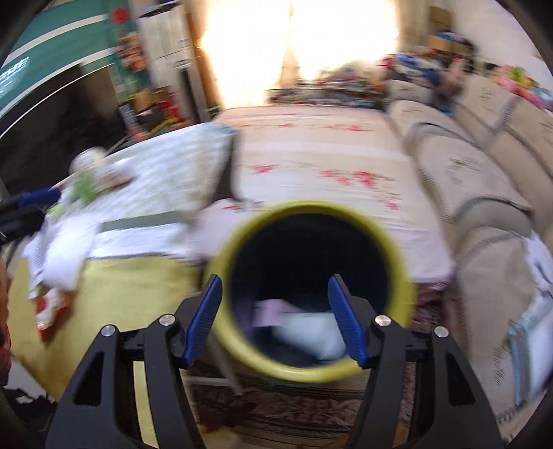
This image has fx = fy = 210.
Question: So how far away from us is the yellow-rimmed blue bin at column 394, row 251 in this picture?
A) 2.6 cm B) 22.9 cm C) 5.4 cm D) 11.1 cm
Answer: B

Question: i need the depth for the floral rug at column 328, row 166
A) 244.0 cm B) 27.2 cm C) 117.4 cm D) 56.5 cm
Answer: C

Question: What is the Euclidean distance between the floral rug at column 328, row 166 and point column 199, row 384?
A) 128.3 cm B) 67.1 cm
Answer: A

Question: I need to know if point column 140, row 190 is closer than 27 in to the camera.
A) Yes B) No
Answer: A

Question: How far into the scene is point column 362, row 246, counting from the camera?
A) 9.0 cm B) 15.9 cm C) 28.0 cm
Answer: C

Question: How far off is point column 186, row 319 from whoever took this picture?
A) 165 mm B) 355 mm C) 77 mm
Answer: C

